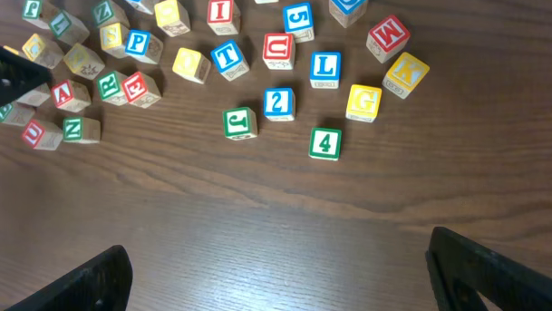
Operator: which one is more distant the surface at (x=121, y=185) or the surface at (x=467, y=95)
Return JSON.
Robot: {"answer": "surface at (x=121, y=185)"}
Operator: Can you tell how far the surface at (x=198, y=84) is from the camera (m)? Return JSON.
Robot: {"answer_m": 0.368}
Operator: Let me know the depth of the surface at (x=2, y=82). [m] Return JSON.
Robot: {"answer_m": 0.269}
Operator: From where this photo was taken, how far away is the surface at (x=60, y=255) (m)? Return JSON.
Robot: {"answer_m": 0.388}
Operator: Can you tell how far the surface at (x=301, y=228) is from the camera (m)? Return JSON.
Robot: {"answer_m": 0.331}
